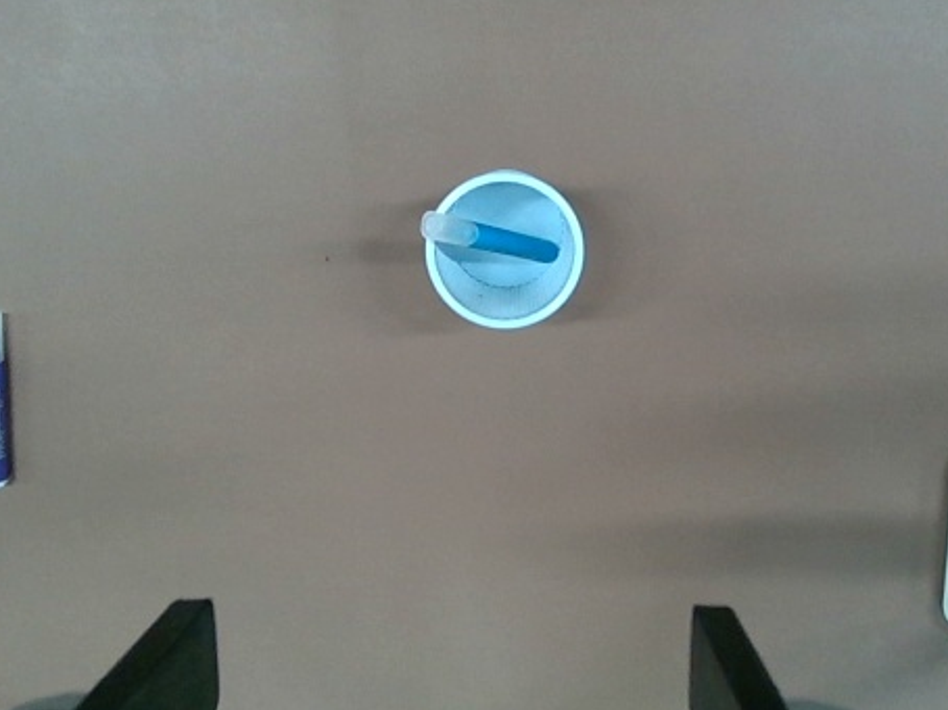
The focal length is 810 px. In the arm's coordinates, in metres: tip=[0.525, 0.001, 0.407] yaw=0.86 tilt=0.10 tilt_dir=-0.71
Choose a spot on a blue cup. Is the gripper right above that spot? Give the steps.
Blue cup: pixel (504, 291)
Spot straight below the gripper: (490, 312)
Error right in the picture: about 0.009 m
Error up in the picture: about 0.001 m
Picture right, in the arm's axes = (cos(yaw), sin(yaw)) = (cos(0.86), sin(0.86)) = (0.652, 0.758)
Picture up, in the arm's axes = (-sin(yaw), cos(yaw)) = (-0.758, 0.652)
Move = error right * picture right + error up * picture up = 0.009 * (0.652, 0.758) + 0.001 * (-0.758, 0.652) = (0.005, 0.007) m
Goal = tip + move = (0.525, 0.001) + (0.005, 0.007) = (0.530, 0.008) m
Length of the move = sqrt(0.005^2 + 0.007^2) = 0.009 m
Lined up (within 0.02 m)? 0.009 < 0.02, so yes
